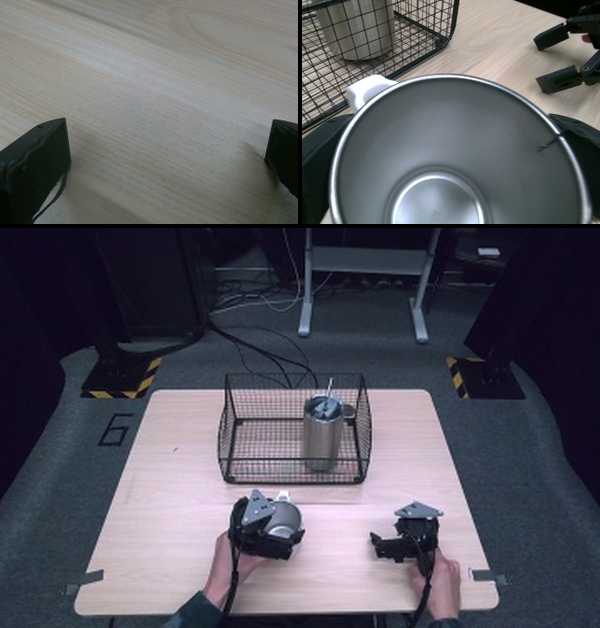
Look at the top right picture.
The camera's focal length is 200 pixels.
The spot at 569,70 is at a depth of 22.4 centimeters.
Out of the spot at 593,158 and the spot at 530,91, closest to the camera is the spot at 593,158.
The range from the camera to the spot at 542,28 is 36.5 centimeters.
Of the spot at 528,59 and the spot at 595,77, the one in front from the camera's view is the spot at 595,77.
